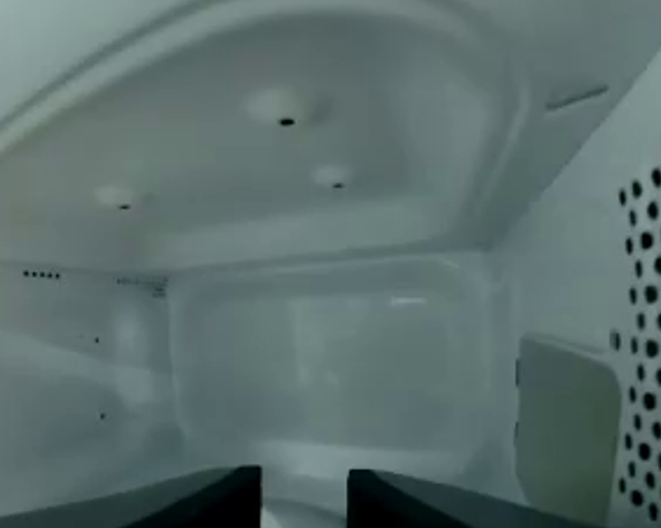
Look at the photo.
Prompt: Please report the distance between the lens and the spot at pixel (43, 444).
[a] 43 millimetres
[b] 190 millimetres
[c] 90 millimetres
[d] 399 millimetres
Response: b

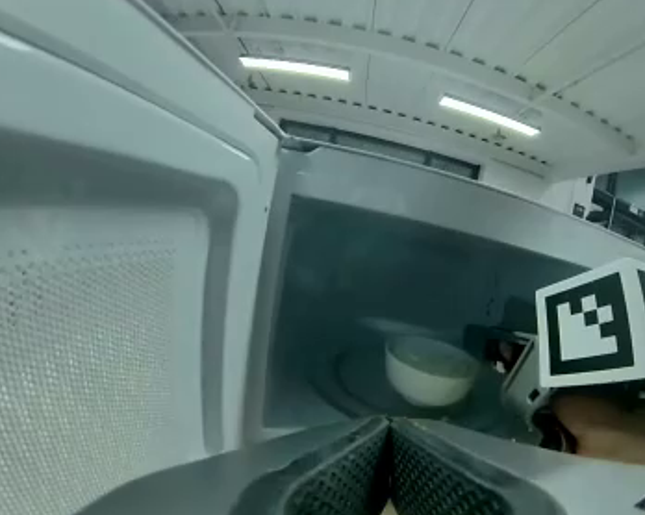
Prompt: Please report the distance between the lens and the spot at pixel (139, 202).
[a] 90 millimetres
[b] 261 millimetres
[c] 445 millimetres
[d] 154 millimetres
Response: a

